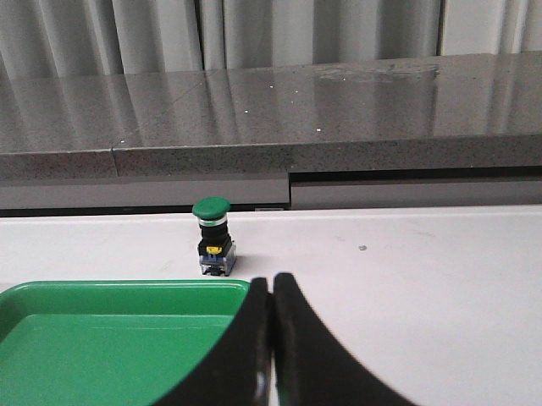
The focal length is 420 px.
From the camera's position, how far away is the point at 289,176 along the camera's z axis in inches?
21.64

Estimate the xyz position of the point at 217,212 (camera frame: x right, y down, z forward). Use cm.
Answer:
(-5.0, 1.9, 41.0)

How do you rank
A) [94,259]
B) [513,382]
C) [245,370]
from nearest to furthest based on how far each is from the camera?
[245,370] → [513,382] → [94,259]

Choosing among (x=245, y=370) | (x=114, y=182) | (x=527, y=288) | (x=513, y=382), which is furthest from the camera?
(x=114, y=182)

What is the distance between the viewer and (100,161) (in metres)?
0.542

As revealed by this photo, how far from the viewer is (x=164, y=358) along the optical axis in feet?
1.130

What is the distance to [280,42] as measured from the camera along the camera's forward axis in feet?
3.159

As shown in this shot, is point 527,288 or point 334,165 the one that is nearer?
point 527,288

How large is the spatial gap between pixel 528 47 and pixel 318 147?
0.752 metres

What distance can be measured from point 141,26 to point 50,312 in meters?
0.793

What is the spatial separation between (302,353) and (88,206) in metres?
0.573

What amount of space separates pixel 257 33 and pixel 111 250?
2.198 ft

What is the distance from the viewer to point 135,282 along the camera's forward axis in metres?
0.397

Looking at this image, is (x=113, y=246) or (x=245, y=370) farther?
(x=113, y=246)

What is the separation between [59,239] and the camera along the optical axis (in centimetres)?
53.4

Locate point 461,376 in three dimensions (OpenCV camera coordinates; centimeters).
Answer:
(14.3, 13.6, 31.1)

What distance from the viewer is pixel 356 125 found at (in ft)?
1.823

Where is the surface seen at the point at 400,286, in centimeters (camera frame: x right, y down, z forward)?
(12.9, 9.0, 40.7)

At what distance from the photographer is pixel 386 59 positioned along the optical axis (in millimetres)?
993

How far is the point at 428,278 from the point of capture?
415 millimetres

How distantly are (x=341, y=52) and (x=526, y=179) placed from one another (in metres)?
0.594

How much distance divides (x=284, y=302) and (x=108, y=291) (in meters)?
0.344
